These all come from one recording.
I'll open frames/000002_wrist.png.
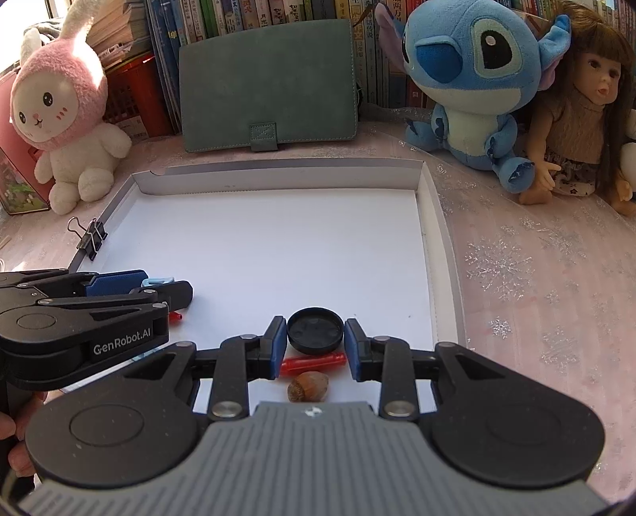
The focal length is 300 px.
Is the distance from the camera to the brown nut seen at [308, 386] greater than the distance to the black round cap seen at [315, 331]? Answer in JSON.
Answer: {"answer": false}
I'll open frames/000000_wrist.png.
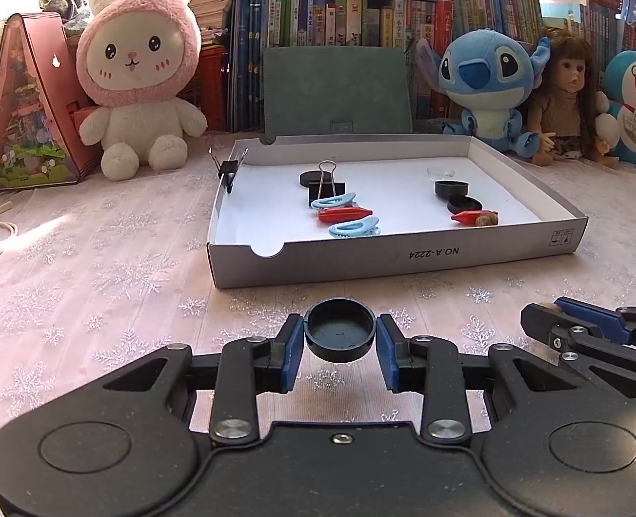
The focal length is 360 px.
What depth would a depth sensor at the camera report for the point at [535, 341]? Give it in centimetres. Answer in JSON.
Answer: {"answer_cm": 19.0}
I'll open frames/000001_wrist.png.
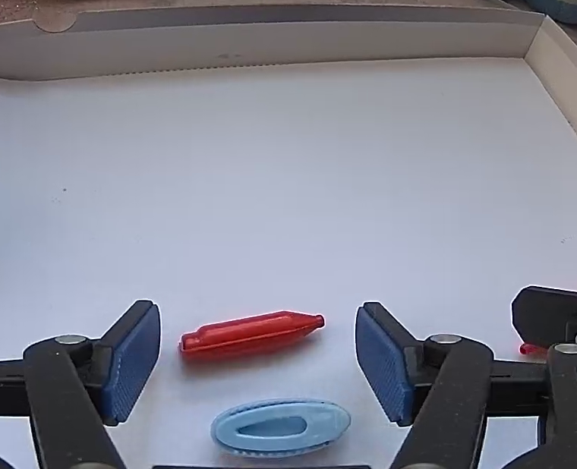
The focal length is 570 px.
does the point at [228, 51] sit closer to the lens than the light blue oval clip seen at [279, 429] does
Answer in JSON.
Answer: {"answer": false}
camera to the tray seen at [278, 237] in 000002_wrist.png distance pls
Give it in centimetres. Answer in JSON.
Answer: {"answer_cm": 23.5}
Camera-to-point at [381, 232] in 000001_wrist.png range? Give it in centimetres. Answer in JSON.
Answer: {"answer_cm": 21.9}
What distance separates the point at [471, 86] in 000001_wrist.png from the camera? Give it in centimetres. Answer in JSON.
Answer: {"answer_cm": 28.2}
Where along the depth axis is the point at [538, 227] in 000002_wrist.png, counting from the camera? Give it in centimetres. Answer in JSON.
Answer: {"answer_cm": 22.2}
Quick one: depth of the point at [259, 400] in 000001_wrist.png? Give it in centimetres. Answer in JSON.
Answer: {"answer_cm": 17.3}
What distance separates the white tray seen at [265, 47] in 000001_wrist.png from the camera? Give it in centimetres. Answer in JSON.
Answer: {"answer_cm": 26.1}
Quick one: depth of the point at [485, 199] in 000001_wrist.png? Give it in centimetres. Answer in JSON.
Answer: {"answer_cm": 23.7}
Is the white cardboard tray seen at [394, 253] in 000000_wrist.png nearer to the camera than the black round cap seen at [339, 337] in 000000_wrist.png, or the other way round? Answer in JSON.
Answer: {"answer": "black round cap"}
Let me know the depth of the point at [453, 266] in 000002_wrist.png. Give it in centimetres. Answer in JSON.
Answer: {"answer_cm": 16.9}
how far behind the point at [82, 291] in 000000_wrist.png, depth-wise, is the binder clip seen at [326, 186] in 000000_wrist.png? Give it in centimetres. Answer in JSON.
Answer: {"answer_cm": 10.8}
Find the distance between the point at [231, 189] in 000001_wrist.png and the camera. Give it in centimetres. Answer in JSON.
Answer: {"answer_cm": 22.1}
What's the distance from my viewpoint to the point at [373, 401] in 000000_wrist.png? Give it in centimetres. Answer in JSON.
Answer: {"answer_cm": 16.9}
